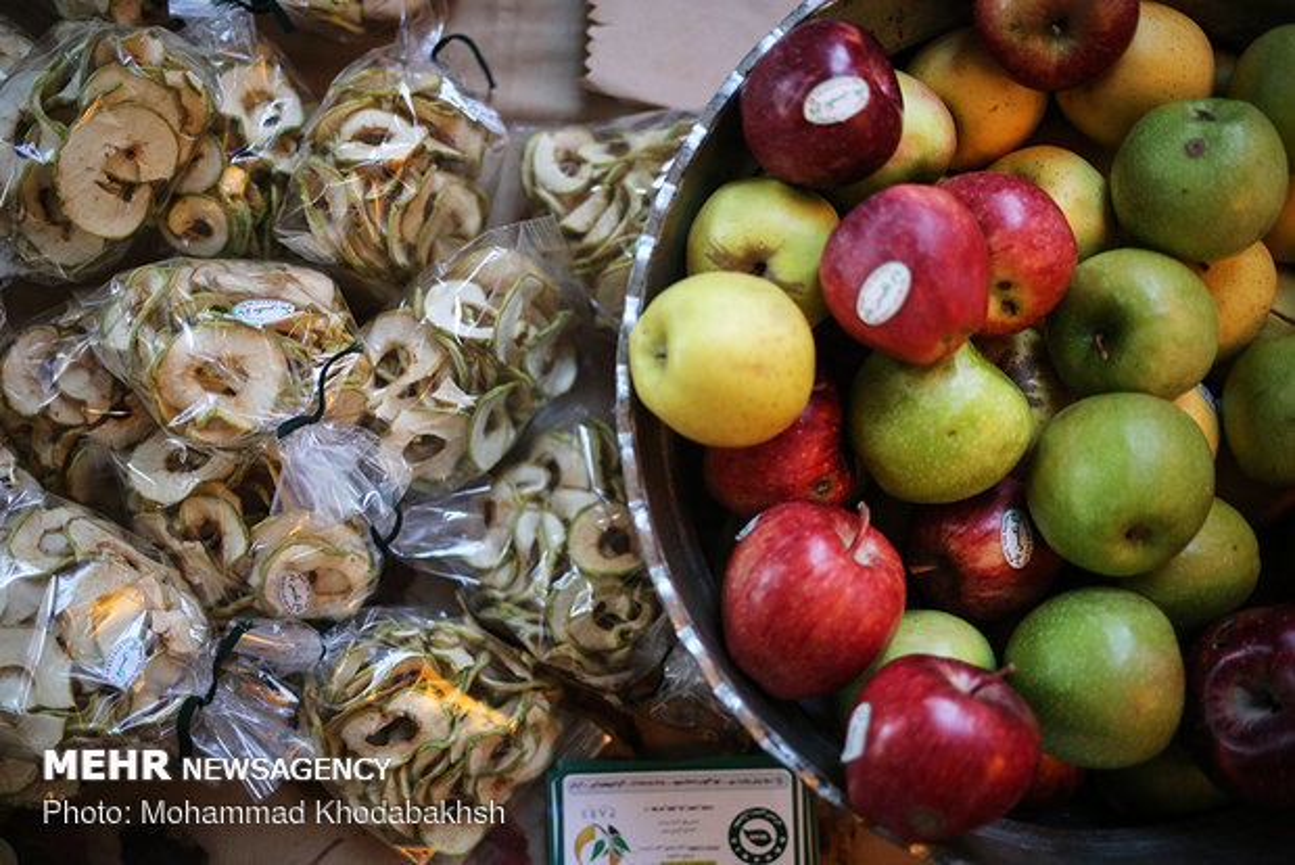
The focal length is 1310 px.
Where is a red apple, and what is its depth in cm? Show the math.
Position in the image: (938, 749)
Edges: (846, 774), (1037, 721)
Size in the image = √((1037 − 846)² + (774 − 721)²) = 198 px
True size ≈ 7.0 cm
Depth = focal length × true size / size in the image = 1310 × 7.0 / 198 = 46.3 cm
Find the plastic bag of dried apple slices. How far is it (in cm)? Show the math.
Position in the image: (435, 726)
Edges: (324, 659), (529, 782)
Size in the image = √((529 − 324)² + (782 − 659)²) = 239 px
True size ≈ 11.1 cm
Depth = focal length × true size / size in the image = 1310 × 11.1 / 239 = 60.8 cm
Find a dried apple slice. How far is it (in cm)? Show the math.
Position in the image: (113, 168)
Edges: (82, 226), (147, 109)
Size in the image = √((147 − 82)² + (226 − 109)²) = 134 px
True size ≈ 6.0 cm
Depth = focal length × true size / size in the image = 1310 × 6.0 / 134 = 58.7 cm
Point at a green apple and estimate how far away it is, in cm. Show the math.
Position in the image: (1118, 481)
Edges: (1043, 531), (1197, 431)
Size in the image = √((1197 − 1043)² + (531 − 431)²) = 184 px
True size ≈ 7.2 cm
Depth = focal length × true size / size in the image = 1310 × 7.2 / 184 = 51.3 cm
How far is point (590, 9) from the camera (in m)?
0.706
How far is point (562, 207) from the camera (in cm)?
64.4
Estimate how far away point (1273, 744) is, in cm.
49.5
